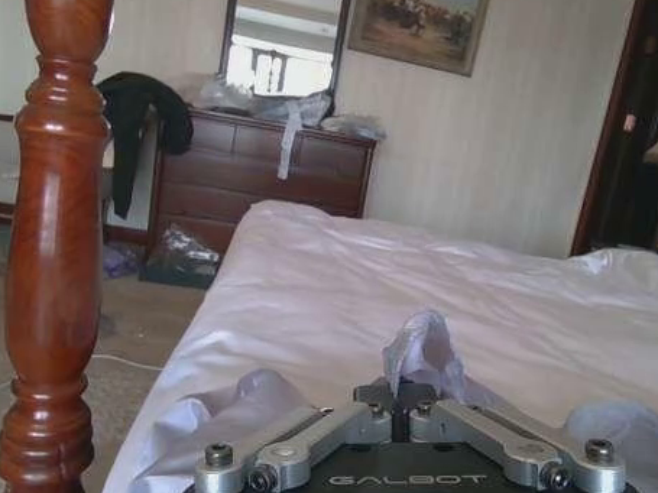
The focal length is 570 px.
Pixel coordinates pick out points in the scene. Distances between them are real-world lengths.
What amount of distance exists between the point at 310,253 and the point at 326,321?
0.448 m

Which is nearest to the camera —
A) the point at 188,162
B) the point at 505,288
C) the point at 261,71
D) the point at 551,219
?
the point at 505,288

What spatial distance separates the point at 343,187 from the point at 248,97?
72.0cm

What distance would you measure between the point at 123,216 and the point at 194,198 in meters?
0.443

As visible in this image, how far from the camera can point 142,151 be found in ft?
10.559

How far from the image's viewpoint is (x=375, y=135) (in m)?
3.184

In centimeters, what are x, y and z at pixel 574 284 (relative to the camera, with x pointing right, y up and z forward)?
(60.9, -9.3, 137.3)

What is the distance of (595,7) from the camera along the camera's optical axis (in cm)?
361.2

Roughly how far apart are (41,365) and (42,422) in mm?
68

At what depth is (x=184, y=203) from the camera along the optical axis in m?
3.190

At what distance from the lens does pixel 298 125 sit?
122.38 inches

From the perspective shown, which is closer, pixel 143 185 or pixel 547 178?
pixel 143 185

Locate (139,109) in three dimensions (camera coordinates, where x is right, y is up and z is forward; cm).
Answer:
(-89.0, 64.7, 275.2)

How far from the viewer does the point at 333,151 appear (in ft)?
10.446

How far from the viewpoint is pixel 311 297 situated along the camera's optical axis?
82.0 cm

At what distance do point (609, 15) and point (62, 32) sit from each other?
391.9 centimetres

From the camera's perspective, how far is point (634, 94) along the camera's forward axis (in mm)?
3603

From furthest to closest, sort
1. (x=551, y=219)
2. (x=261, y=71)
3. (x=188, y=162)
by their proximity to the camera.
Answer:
(x=551, y=219) > (x=261, y=71) > (x=188, y=162)

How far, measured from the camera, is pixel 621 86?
3.614m

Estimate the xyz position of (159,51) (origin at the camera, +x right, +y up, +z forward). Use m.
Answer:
(-1.002, 1.162, 3.474)

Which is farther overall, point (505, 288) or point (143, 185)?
point (143, 185)

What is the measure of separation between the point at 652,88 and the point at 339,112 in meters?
2.039
